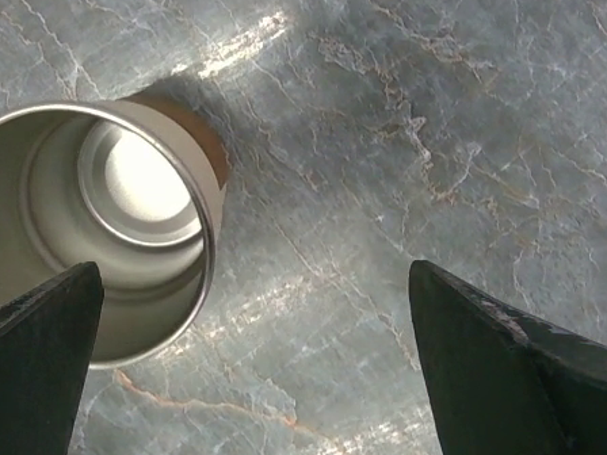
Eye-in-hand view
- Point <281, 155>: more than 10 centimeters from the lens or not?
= yes
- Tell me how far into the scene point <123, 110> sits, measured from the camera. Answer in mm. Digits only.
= 140
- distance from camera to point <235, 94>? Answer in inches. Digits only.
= 8.1
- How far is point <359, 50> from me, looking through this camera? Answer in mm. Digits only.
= 203
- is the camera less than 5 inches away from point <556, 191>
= no
